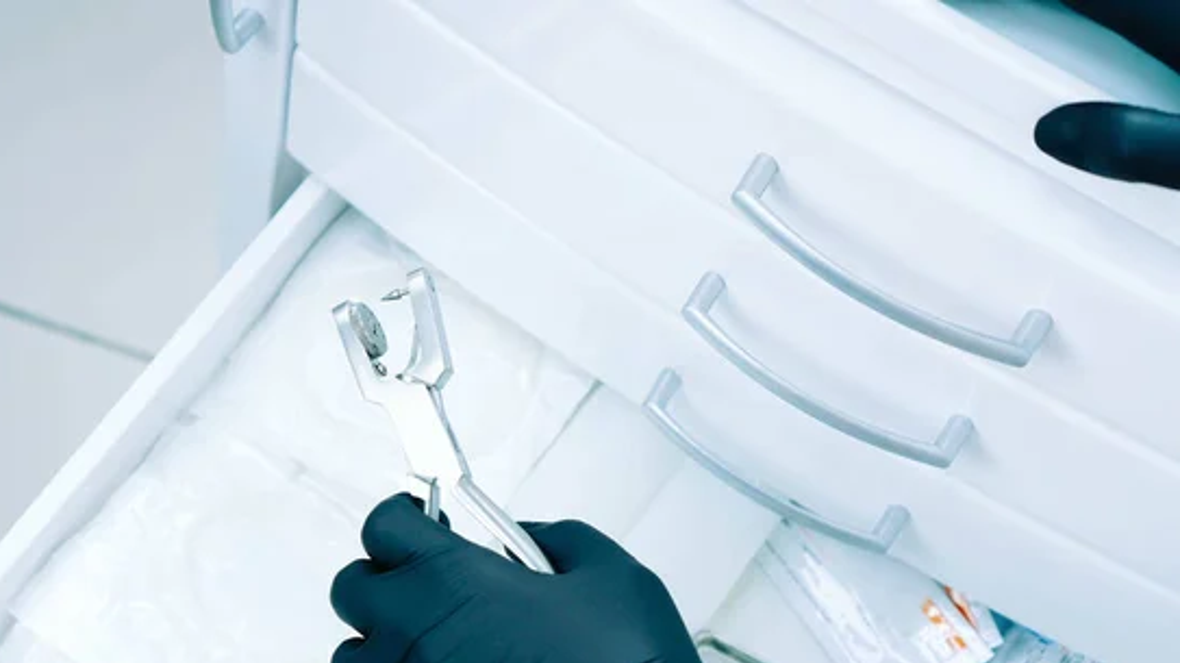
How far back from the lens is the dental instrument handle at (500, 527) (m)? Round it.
Looks like 0.83 m.
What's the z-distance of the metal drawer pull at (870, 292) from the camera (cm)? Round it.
That's 80 cm.
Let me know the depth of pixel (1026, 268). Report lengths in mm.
Close to 768 mm.
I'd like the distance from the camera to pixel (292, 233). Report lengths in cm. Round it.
The depth is 105 cm.
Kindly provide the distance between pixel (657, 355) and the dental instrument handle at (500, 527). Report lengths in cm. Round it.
Best guess: 17 cm.
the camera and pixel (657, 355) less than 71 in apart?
Yes.
